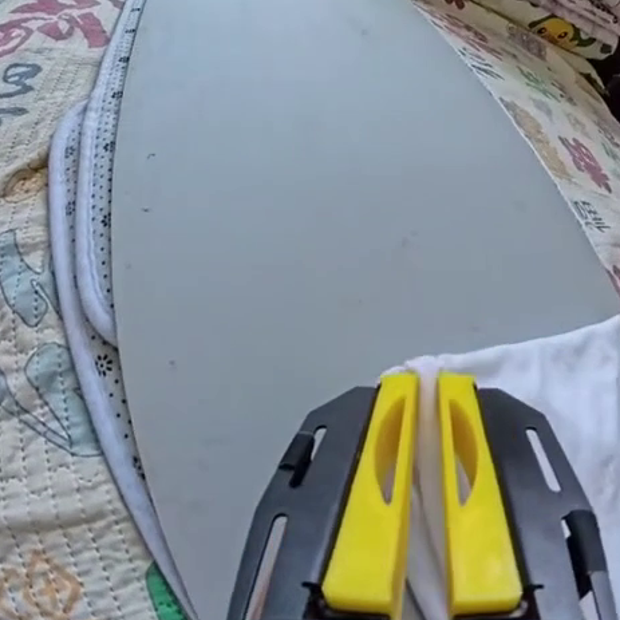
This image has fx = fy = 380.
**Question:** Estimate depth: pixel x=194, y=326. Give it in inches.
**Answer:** It's roughly 7.7 inches from the lens.

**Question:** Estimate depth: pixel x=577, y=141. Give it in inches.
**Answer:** It's roughly 23.1 inches from the lens.

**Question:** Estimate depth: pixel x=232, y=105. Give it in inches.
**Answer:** It's roughly 11.4 inches from the lens.

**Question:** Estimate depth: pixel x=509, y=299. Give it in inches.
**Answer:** It's roughly 10.8 inches from the lens.

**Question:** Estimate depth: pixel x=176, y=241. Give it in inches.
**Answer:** It's roughly 8.5 inches from the lens.

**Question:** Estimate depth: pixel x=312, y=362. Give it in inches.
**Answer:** It's roughly 8.0 inches from the lens.

